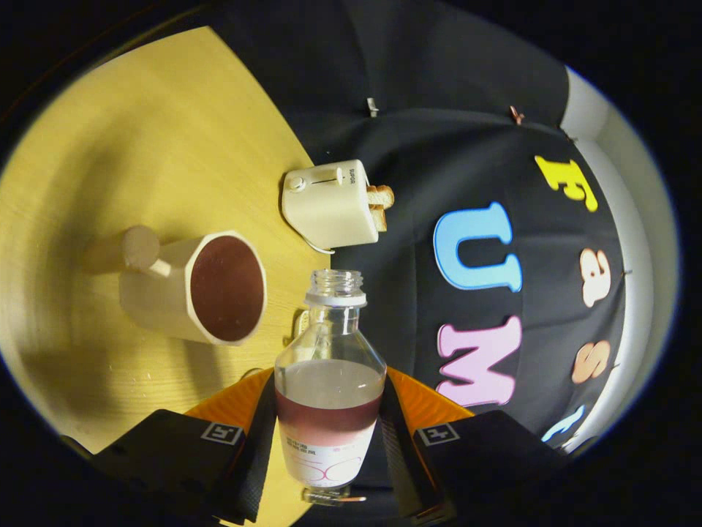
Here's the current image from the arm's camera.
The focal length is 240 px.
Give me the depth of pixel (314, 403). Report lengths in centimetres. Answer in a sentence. Pixel (314, 403) is at a depth of 9.1cm.
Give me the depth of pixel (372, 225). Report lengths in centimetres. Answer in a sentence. Pixel (372, 225) is at a depth of 45.0cm.
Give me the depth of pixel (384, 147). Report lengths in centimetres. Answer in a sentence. Pixel (384, 147) is at a depth of 88.5cm.
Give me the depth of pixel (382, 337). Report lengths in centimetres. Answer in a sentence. Pixel (382, 337) is at a depth of 68.5cm.
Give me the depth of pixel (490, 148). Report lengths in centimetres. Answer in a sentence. Pixel (490, 148) is at a depth of 77.8cm.
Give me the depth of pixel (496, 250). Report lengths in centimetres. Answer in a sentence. Pixel (496, 250) is at a depth of 68.1cm.
